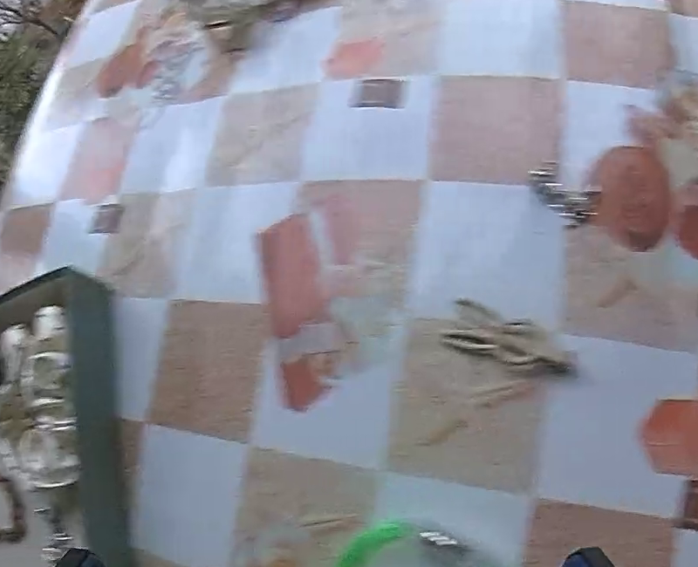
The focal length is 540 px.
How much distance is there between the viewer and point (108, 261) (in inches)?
11.90

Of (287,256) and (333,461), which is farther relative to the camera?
(287,256)

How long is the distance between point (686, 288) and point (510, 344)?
0.08m

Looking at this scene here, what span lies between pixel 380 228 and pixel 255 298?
7.0 cm

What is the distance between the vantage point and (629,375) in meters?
0.19

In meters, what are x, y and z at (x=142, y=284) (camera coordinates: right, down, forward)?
(-0.116, -0.003, 0.288)

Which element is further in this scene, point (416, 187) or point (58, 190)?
point (58, 190)

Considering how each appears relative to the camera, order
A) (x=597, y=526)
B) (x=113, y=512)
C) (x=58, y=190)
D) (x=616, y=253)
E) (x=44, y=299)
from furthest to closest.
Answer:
(x=58, y=190) → (x=44, y=299) → (x=113, y=512) → (x=616, y=253) → (x=597, y=526)

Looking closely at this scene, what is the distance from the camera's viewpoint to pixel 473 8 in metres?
0.28

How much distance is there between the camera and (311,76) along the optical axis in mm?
297

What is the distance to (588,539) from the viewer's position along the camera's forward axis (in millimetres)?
177

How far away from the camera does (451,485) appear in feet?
0.66

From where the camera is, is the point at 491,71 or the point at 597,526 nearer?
the point at 597,526

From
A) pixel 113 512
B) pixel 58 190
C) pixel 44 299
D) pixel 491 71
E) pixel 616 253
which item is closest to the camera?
pixel 616 253

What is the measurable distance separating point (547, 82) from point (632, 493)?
0.20 metres

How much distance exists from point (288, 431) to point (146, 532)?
0.10 metres

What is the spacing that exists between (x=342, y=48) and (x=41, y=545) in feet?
1.13

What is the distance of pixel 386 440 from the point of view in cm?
21.7

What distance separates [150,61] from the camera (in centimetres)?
35.4

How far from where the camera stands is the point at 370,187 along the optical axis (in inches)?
10.21

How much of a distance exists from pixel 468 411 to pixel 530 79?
0.17m

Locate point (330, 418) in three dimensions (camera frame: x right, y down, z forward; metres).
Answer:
(-0.008, 0.059, 0.228)

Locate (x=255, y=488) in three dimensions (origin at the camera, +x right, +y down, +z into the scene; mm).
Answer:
(-43, 92, 229)
